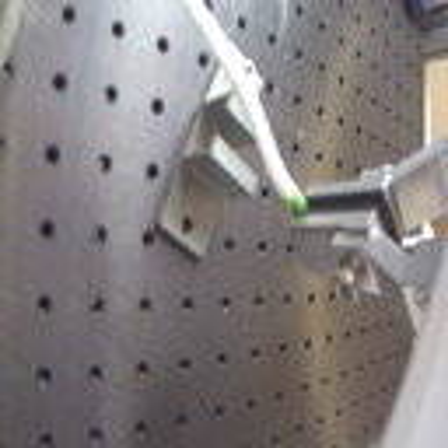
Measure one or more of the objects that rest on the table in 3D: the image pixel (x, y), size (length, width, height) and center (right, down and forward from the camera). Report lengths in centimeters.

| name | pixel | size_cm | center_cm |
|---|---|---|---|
| gray metal bracket | [211, 173] | [7.4, 3.1, 2.9] | [-0.2, -2.4, 18.5] |

